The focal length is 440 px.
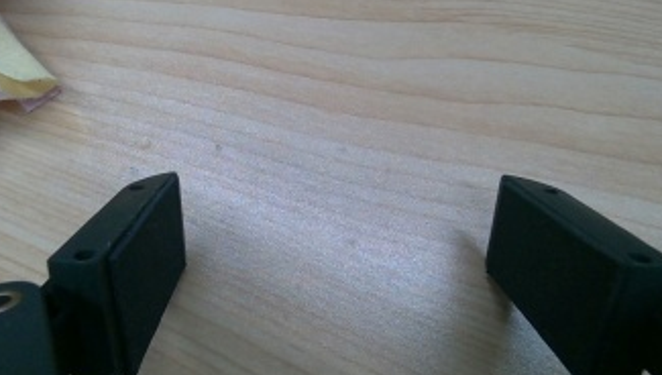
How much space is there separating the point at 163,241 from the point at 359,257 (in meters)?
0.046

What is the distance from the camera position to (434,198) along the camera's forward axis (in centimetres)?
11.4

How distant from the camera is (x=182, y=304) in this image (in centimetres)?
9.7

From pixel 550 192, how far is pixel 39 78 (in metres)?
0.127

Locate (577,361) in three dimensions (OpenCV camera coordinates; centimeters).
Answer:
(3.7, 2.6, 7.0)

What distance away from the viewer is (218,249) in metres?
0.103

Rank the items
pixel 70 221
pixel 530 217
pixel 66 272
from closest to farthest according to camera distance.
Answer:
1. pixel 66 272
2. pixel 530 217
3. pixel 70 221

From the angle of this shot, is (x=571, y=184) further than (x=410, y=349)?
Yes

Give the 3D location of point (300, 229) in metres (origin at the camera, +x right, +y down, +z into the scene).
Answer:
(-0.008, 0.010, 0.107)

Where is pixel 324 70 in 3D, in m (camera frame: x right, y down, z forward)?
(-0.002, -0.035, 0.133)

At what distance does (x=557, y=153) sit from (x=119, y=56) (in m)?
0.129

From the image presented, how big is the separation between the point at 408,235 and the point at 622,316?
5.0 centimetres

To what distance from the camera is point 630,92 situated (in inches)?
5.31

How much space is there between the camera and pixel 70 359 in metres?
0.059

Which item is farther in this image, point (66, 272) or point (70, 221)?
point (70, 221)

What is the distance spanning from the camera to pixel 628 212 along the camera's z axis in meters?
0.115

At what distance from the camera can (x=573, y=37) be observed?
145 mm

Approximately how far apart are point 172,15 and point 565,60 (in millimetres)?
124

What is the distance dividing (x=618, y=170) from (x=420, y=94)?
2.18 inches

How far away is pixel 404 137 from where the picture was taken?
122 millimetres

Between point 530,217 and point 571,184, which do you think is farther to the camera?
point 571,184

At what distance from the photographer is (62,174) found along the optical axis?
110 mm

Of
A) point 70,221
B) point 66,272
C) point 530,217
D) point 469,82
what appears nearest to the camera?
point 66,272
